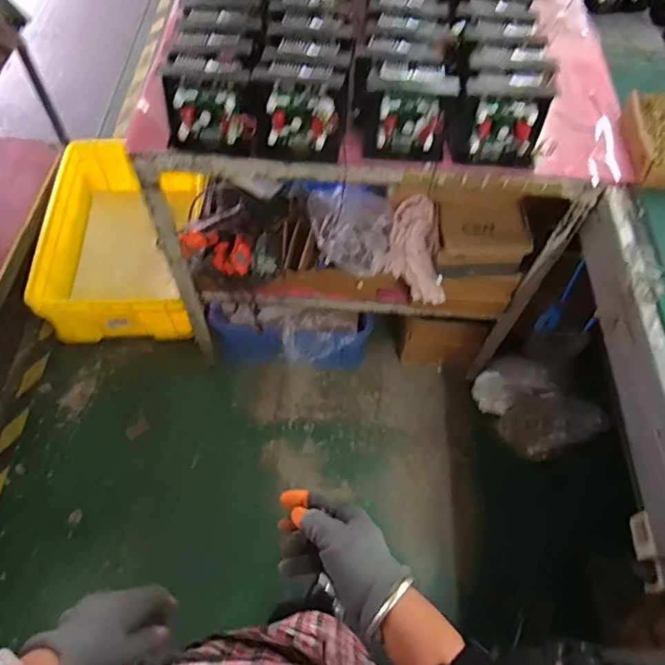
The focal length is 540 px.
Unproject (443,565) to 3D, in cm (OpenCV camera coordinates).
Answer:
(26.8, 56.0, 128.7)

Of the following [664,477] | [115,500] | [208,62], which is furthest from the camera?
[115,500]

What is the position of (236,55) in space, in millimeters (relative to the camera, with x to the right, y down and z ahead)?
(-141, -410, 792)

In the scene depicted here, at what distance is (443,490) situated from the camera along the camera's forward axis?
4.466 feet

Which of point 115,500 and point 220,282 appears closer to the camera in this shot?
point 220,282

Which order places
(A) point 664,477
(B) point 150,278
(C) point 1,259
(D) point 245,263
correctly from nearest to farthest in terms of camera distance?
(A) point 664,477 < (D) point 245,263 < (C) point 1,259 < (B) point 150,278

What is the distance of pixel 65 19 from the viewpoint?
87.22 inches

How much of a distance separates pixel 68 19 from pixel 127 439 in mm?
1865

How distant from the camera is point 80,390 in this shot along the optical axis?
1435 millimetres

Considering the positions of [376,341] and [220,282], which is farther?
[376,341]

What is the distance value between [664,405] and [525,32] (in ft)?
2.048

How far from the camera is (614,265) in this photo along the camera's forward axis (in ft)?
2.751

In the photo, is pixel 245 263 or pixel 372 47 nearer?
pixel 372 47

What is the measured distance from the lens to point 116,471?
4.414ft

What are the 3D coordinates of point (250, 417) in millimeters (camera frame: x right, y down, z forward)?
(-221, 228, 1433)

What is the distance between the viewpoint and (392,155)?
87.3 centimetres

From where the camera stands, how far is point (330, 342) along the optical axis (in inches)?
51.63

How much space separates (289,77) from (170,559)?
1073 mm

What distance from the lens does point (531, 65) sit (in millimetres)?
810

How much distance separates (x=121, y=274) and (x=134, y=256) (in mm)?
76

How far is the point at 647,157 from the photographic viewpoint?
0.847 meters

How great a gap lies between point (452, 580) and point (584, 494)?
1.188 feet

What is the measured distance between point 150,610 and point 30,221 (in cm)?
134.3
